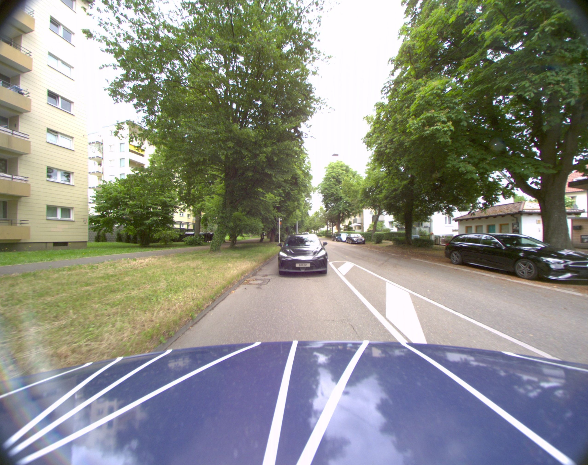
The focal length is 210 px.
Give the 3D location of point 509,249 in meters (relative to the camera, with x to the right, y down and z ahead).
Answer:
(7.44, 0.60, 7.17)

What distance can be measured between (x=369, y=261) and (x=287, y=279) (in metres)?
6.02

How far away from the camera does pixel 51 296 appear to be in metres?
4.36

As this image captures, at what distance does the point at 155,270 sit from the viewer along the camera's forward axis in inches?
289

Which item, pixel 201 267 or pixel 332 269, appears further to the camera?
pixel 332 269

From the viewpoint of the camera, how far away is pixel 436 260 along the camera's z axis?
11.5 metres

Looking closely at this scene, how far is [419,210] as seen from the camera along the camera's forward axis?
20716 mm

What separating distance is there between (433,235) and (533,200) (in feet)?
46.1

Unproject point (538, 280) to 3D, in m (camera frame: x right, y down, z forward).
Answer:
(7.17, 1.40, 6.06)

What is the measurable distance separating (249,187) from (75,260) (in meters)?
9.09

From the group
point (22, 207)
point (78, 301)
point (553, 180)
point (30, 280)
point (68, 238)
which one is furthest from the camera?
point (68, 238)

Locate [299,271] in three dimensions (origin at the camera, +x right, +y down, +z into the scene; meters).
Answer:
(0.21, 1.42, 7.61)

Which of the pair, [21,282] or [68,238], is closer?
[21,282]

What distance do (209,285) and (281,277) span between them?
2658mm

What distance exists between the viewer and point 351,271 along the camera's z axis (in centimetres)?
877

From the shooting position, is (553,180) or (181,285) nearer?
(181,285)

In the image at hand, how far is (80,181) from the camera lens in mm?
16194

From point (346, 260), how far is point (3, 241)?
64.0 feet

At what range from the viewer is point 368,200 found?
1875 centimetres

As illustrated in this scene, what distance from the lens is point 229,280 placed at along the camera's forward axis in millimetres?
6648

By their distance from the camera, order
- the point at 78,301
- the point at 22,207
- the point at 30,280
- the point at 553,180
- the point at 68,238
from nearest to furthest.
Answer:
the point at 78,301 < the point at 30,280 < the point at 553,180 < the point at 22,207 < the point at 68,238

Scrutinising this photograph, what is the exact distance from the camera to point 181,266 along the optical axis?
27.8ft

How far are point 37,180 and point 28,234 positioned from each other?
12.0 feet
